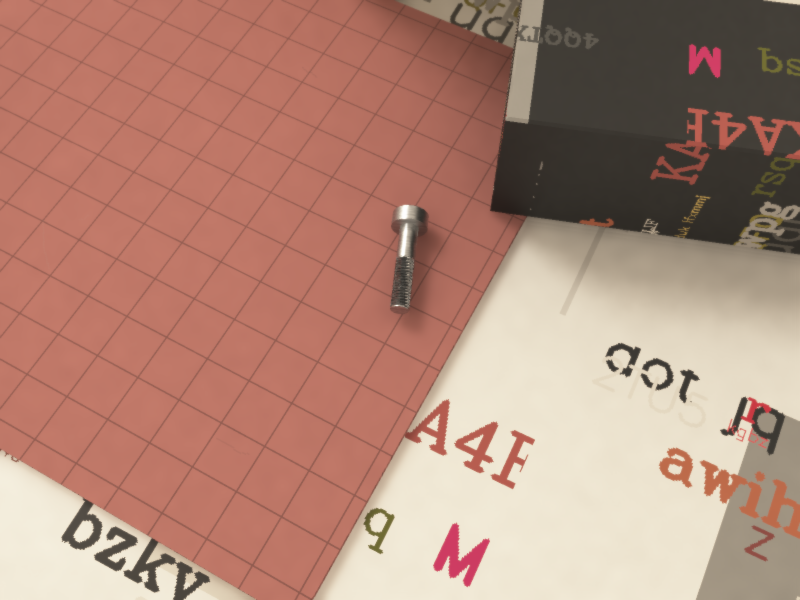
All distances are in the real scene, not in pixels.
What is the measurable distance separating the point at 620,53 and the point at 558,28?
0.019m

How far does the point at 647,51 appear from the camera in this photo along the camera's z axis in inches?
9.96

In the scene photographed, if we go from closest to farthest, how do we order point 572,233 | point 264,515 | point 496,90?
point 264,515, point 572,233, point 496,90

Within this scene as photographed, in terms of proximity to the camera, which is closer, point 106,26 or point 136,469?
point 136,469

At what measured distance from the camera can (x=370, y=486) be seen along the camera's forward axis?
0.808 feet

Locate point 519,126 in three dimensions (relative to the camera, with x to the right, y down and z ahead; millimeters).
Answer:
(33, -48, 245)

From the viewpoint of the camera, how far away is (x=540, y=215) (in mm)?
282

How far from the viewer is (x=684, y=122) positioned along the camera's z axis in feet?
0.794

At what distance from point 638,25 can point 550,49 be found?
0.028m

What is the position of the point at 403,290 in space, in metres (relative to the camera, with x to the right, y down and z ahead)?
(0.001, -0.003, 0.264)

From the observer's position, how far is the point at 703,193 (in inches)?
10.15

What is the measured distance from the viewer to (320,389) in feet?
0.849

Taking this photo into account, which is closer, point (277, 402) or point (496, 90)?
point (277, 402)

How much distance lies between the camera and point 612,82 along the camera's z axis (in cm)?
24.8

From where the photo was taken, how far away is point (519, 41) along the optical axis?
25.5 cm

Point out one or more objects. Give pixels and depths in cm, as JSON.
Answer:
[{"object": "bolt", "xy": [408, 234], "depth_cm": 27.2}]

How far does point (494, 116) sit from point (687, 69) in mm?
72

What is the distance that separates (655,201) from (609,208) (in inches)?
0.56
